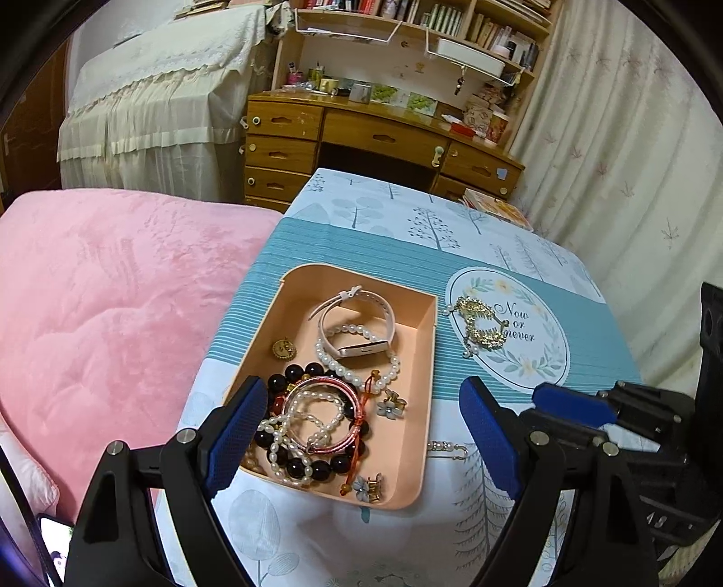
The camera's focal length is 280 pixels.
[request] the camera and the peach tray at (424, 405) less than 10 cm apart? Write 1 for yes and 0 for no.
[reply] 0
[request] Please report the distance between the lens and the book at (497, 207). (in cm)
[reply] 86.2 cm
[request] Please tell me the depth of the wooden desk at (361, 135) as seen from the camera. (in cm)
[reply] 93.7 cm
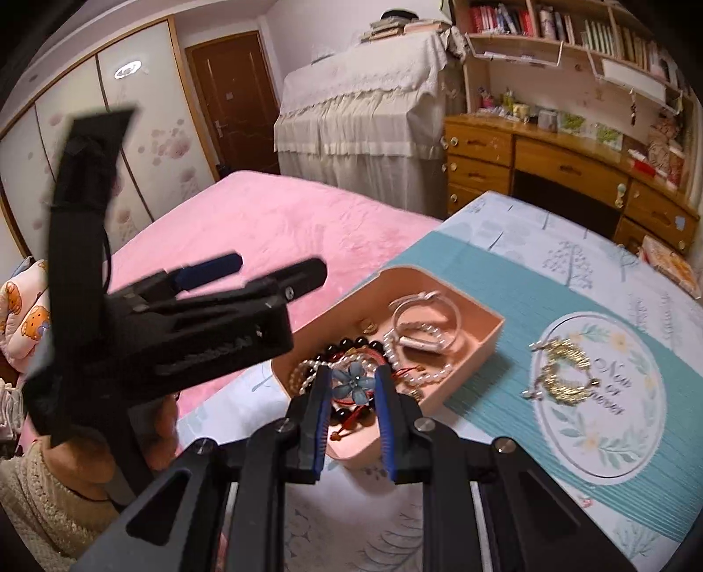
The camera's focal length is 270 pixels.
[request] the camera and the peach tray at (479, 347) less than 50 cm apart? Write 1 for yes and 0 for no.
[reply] 1
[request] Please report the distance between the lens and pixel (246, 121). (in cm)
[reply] 237.7 cm
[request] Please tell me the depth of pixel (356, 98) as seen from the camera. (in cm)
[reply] 119.0 cm
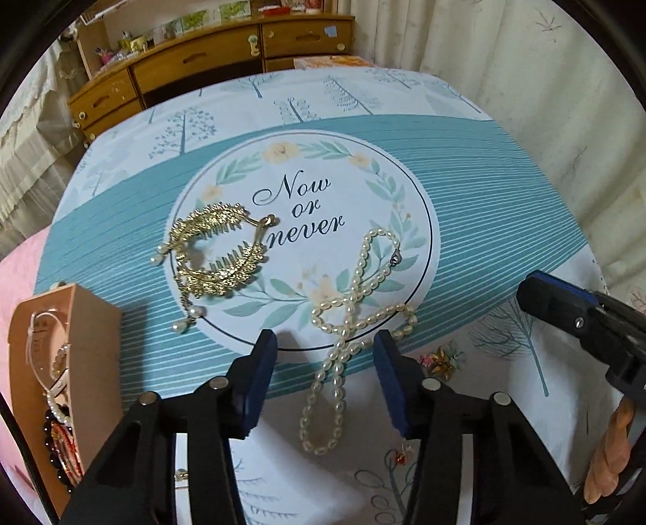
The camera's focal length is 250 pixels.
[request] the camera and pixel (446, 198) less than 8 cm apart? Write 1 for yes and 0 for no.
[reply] 0
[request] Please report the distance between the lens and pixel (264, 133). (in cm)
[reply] 21.2 cm
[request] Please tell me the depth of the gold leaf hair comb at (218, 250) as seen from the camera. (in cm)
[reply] 15.4 cm
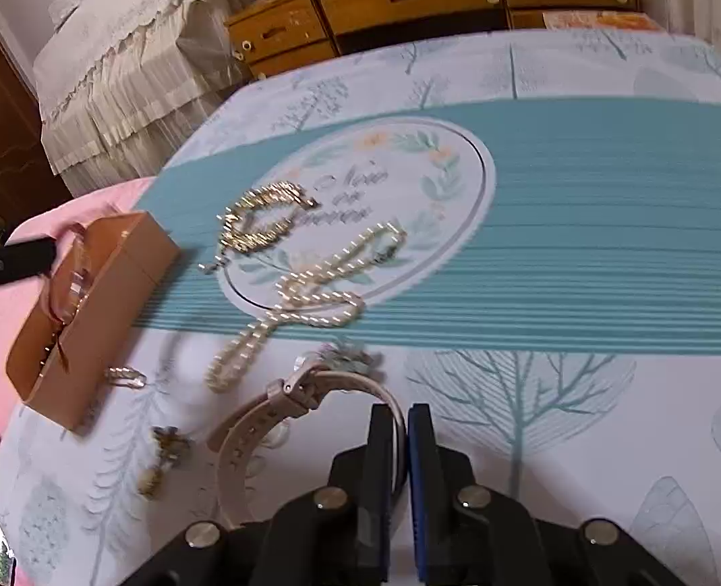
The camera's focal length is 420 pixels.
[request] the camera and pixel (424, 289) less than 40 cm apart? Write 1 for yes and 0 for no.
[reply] 1
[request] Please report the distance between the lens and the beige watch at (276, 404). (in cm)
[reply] 14.3 cm
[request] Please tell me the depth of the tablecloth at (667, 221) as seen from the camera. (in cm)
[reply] 17.2 cm
